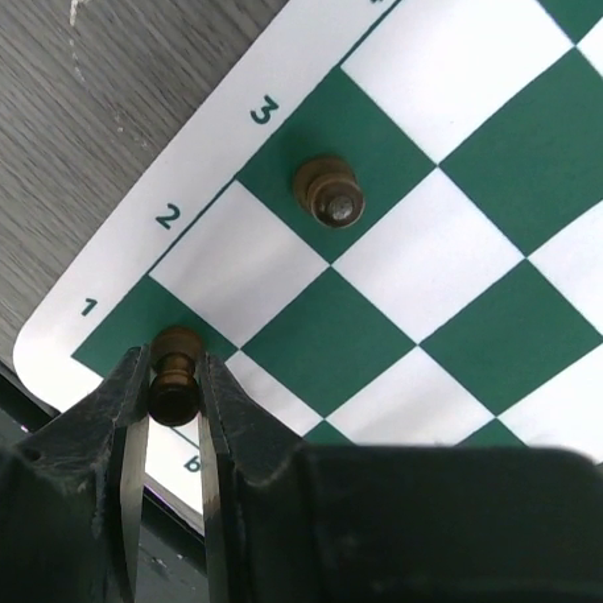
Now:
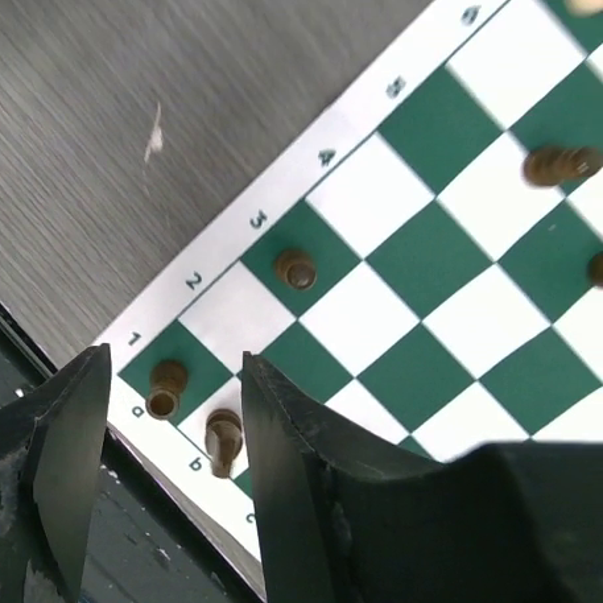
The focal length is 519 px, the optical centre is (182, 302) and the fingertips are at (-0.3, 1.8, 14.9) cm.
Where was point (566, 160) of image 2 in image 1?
out of view
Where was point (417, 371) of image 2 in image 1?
[515, 330]
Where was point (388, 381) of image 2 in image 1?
[468, 347]
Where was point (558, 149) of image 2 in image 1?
out of view
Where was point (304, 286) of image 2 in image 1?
[343, 221]
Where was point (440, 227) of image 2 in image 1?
[574, 100]
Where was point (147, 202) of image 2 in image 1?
[82, 93]
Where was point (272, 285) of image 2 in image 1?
[290, 216]
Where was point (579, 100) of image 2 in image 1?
out of view
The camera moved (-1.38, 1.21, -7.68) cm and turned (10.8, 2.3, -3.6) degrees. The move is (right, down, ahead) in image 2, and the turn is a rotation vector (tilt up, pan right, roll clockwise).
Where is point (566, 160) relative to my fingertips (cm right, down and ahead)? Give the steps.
Match in image 1: out of view, so can't triangulate
Depth ≈ 18.2 cm
Right of the camera ≈ 13.7 cm
Down from the camera ≈ -5.1 cm
Offset = (right, down, depth) − fingertips = (13.7, -5.1, 18.2) − (-0.3, 1.8, 14.9) = (14.0, -6.9, 3.3) cm
Would the fingertips close on that exact spot? no
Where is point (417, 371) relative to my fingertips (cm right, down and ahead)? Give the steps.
Match in image 1: (515, 330)
Lens distortion: small
Without the rotation = (515, 330) rotated by (-10.8, -2.3, 3.6) degrees = (491, 449)
Disparity in y = 449 − 371 = 78 px
Pixels from centre = 449 − 302 = 147 px
Depth = (focal length × move down − pixels from centre × move ahead) ÷ disparity = (519 × 1.21 − 147 × (-7.68)) ÷ 78 = (627.99 − (-1128.96)) ÷ 78 = 1756.95 ÷ 78 = 22.5 cm
Right of the camera = (x − centre x) × depth ÷ focal length = (417 − 182) × 22.5 ÷ 519 = 10.2 cm
Down from the camera = (y − centre y) × depth ÷ focal length = (371 − 302) × 22.5 ÷ 519 = 3.0 cm
Offset = (right, down, depth) − fingertips = (10.2, 3.0, 22.5) − (-0.3, 1.8, 14.9) = (10.5, 1.2, 7.6) cm
Would the fingertips close on that exact spot? no
